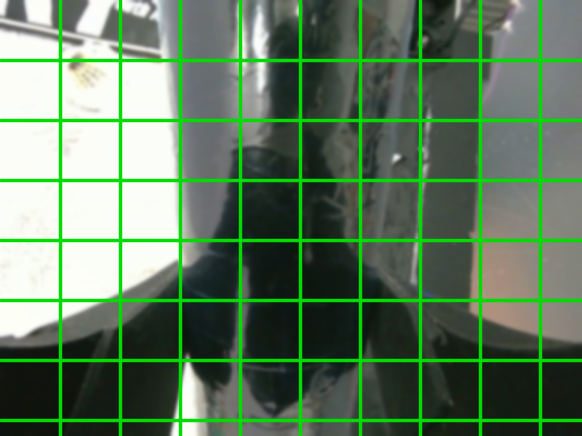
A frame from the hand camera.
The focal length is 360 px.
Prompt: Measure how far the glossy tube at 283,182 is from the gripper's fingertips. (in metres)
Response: 0.074m

